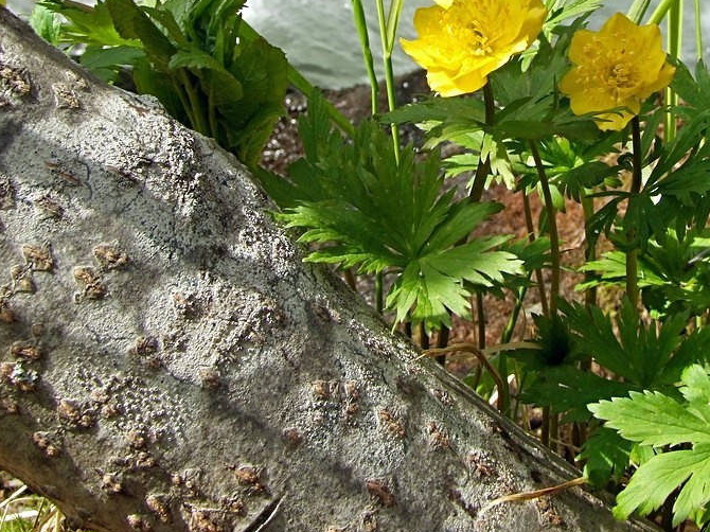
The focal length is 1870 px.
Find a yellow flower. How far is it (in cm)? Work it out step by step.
Location: (474, 36)
Endpoints: (419, 65), (540, 1)
Apparent span = √((540 − 419)² + (65 − 1)²) = 137 px
True span ≈ 4.8 cm
Depth = focal length × true span / apparent span = 1870 × 4.8 / 137 = 65.5 cm
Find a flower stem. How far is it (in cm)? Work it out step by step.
Location: (628, 235)
Endpoints: (636, 309), (637, 117)
Apparent span = √((637 − 636)² + (309 − 117)²) = 192 px
True span ≈ 7.4 cm
Depth = focal length × true span / apparent span = 1870 × 7.4 / 192 = 72.1 cm
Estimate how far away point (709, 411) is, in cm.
66.4
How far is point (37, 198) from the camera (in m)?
0.620
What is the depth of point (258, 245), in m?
0.660
